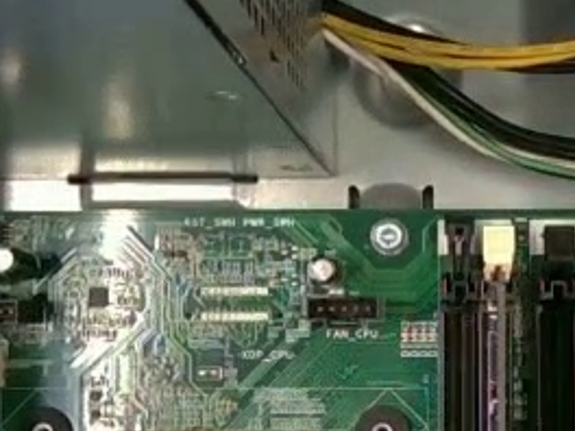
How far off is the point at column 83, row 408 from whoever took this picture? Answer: Approximately 19.8 cm
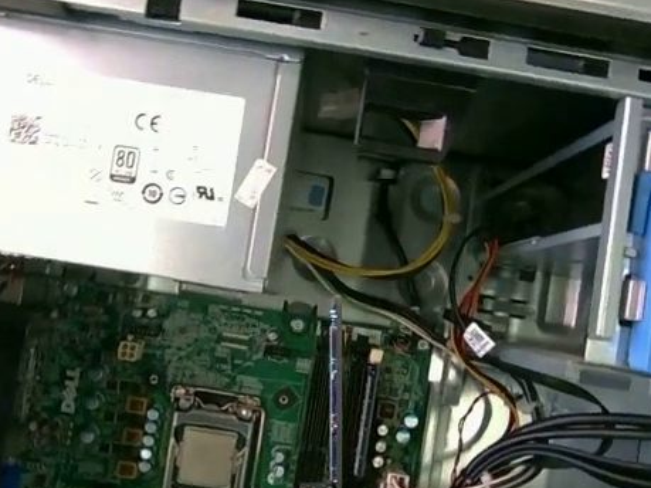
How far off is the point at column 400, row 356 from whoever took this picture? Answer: Approximately 32.0 cm
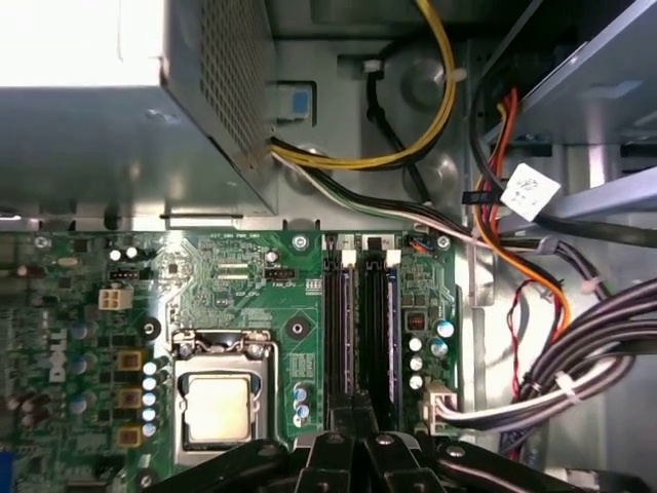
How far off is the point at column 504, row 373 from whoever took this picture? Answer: Approximately 21.7 cm
